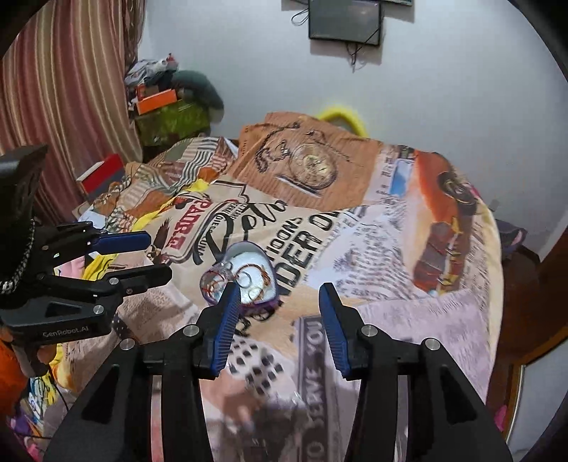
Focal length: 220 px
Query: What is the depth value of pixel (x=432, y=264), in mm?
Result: Approximately 316 mm.
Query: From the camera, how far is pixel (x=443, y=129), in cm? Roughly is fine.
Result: I'd estimate 88 cm.
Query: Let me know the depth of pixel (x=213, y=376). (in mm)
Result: Its depth is about 63 mm.
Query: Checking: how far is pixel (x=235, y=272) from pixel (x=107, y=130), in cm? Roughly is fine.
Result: It comes to 175 cm.
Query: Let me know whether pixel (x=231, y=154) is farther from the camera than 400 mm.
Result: Yes.
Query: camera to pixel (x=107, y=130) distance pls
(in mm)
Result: 1168 mm.
